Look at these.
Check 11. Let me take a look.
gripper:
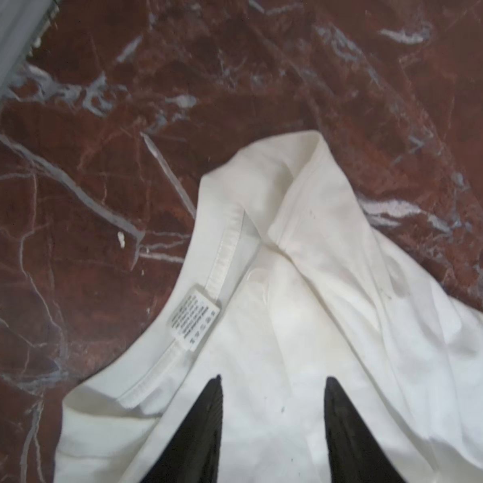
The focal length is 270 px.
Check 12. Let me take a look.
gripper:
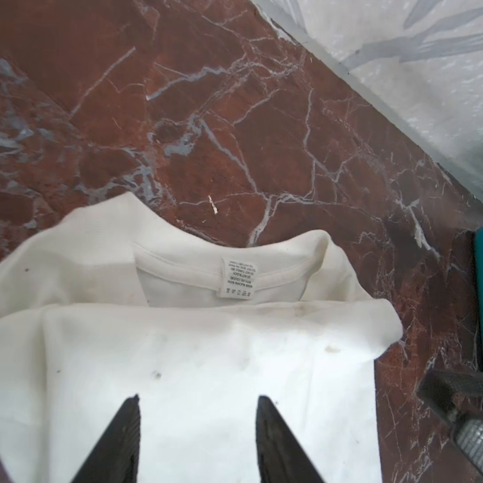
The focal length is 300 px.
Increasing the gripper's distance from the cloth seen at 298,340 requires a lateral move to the left.
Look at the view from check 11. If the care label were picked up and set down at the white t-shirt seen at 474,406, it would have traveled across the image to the right.
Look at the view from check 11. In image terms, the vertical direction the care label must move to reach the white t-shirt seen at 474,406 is down.
